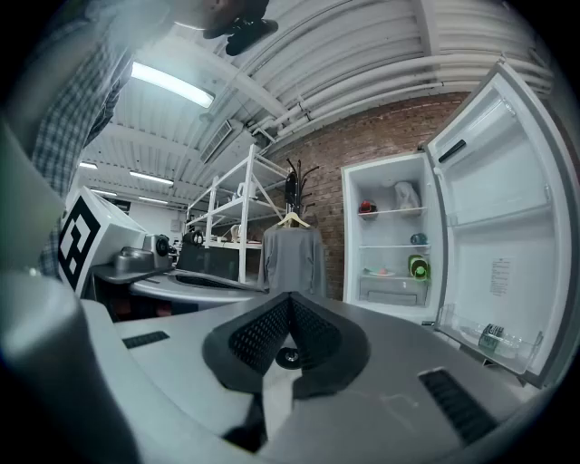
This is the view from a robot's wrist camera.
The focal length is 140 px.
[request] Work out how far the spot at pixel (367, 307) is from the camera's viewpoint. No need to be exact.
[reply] 58 centimetres.
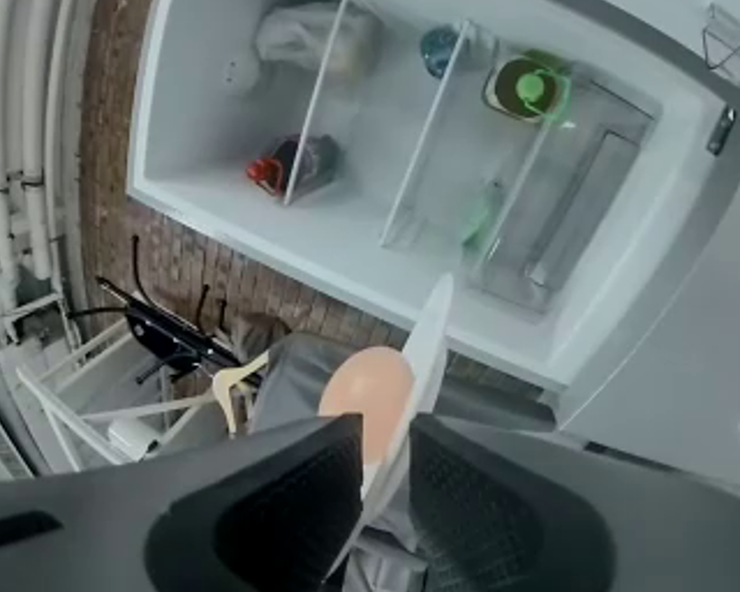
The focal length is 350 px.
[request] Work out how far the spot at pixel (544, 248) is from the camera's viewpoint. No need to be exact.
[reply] 51 centimetres.
